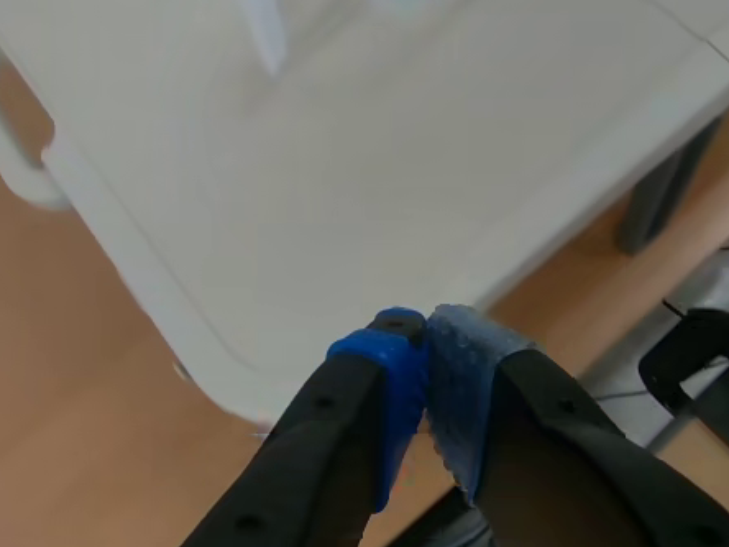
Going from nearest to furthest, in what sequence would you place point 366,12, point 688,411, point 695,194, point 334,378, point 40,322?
1. point 334,378
2. point 366,12
3. point 688,411
4. point 695,194
5. point 40,322

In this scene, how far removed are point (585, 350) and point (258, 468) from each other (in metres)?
0.432

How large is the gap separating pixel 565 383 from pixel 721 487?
395mm

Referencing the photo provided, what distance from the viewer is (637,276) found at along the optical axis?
47.6 cm

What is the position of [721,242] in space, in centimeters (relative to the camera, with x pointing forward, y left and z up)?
(47.1, -26.2, 2.3)

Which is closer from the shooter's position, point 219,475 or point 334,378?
point 334,378

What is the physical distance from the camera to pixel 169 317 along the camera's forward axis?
0.300m

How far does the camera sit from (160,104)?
347mm

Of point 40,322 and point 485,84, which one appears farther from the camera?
point 40,322

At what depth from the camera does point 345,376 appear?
10.1 centimetres

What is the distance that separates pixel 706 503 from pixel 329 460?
44mm

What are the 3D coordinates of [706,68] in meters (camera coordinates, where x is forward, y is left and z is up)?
(0.283, -0.149, 0.089)

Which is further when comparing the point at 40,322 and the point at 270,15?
the point at 40,322

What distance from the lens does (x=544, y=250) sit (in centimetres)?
28.7

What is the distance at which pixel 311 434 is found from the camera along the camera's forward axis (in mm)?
84

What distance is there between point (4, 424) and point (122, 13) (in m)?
0.389

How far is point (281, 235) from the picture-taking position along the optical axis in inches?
12.02

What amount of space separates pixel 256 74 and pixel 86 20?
4.63 inches

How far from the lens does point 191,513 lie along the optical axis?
504 mm

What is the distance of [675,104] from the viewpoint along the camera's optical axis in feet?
0.925

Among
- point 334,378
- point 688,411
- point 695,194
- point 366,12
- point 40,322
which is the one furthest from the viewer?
point 40,322

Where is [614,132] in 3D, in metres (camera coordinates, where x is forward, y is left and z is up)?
(0.285, -0.109, 0.062)
